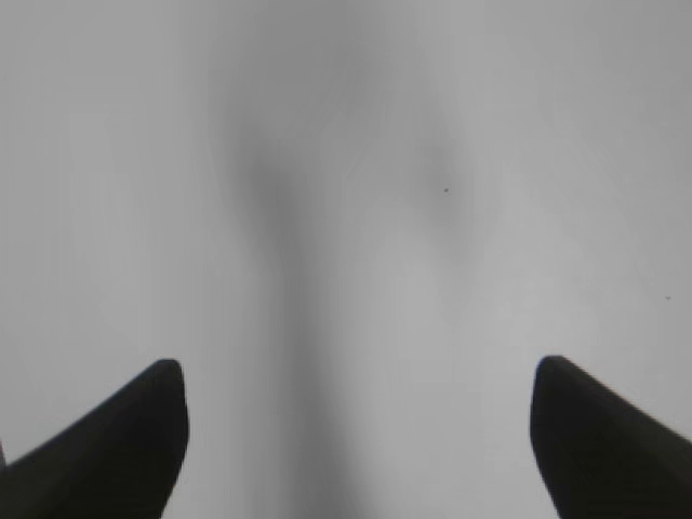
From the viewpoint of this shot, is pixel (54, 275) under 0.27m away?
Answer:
Nope
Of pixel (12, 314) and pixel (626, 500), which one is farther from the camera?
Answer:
In terms of distance to the camera, between pixel (626, 500) and pixel (12, 314) the larger belongs to pixel (12, 314).
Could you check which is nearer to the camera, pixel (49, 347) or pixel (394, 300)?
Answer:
Checking pixel (49, 347) against pixel (394, 300), the one with less depth is pixel (394, 300).
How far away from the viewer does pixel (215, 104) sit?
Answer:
The distance between the lens and pixel (215, 104) is 0.368m.
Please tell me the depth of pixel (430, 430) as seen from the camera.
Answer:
The depth of pixel (430, 430) is 0.331m.
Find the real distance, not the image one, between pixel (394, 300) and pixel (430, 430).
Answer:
A string stretched from pixel (394, 300) to pixel (430, 430) would measure 0.084m.
